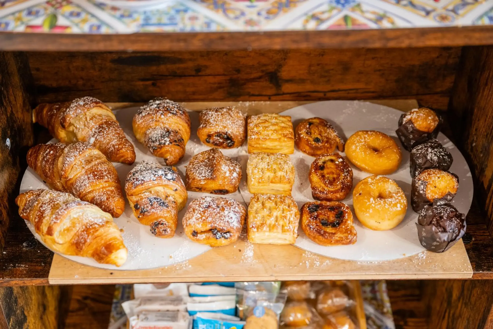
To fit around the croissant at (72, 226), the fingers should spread 7.3 cm.
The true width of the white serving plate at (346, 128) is 28.1 cm.
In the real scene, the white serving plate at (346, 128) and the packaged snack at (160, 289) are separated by 40.4 cm, point to point.
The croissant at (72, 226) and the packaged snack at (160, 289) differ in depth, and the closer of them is the croissant.
